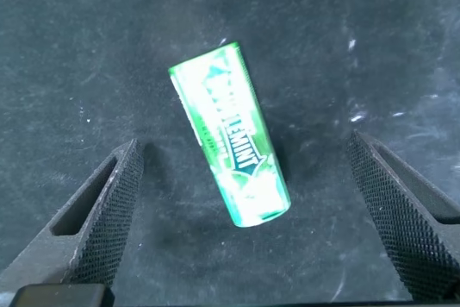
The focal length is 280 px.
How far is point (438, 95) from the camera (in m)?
0.14
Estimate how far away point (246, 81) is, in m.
0.11
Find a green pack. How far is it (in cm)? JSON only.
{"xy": [211, 80], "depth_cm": 11.0}
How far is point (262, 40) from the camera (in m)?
0.12
